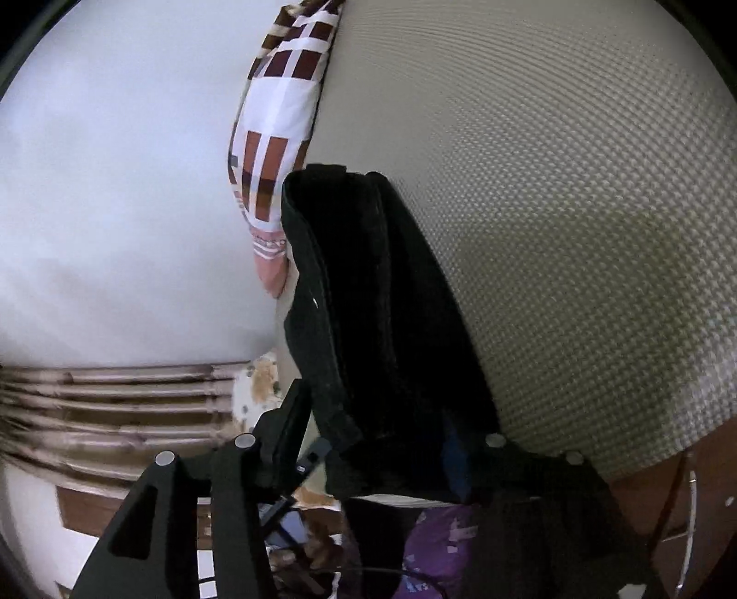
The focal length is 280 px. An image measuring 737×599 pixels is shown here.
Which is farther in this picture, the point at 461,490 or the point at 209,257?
the point at 209,257

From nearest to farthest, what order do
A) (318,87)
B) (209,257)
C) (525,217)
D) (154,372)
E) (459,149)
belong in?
(525,217), (459,149), (318,87), (209,257), (154,372)

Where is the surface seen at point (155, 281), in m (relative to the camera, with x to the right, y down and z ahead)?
(-0.735, -0.107, 0.776)

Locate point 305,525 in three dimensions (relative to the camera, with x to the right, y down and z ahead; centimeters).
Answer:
(-7.2, 24.9, 25.6)

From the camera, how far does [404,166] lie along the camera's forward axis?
0.168m

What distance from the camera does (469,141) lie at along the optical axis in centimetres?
11.3

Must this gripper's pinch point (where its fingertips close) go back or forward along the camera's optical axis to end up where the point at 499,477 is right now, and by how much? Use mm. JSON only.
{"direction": "back", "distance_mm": 64}

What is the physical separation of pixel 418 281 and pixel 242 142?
1.723 feet

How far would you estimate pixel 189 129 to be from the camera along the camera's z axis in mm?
445

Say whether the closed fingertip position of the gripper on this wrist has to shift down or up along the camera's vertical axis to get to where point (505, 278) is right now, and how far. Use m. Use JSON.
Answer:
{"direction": "up", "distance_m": 0.051}

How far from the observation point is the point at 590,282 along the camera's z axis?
0.232 ft

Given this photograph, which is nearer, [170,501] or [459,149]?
[170,501]

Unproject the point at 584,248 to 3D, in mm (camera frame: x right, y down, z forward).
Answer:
(72, -21, 71)

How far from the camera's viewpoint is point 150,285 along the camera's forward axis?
2.561 feet

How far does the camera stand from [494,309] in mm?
112

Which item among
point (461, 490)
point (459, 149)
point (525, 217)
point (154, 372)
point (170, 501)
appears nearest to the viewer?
point (170, 501)

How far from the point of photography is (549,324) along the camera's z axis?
8.7cm

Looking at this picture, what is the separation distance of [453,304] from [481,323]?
1.8 centimetres

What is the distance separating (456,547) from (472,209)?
0.698 feet

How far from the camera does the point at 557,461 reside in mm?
65

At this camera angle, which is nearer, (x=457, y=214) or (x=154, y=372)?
(x=457, y=214)

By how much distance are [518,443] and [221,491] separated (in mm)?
110

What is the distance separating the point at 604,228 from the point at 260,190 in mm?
514

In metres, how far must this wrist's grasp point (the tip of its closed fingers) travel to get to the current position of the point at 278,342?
0.821

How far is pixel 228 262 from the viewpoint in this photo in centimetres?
83.6

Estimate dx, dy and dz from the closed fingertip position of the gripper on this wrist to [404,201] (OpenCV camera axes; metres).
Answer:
(0.023, -0.108, 0.042)

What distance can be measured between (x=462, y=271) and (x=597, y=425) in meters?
0.091
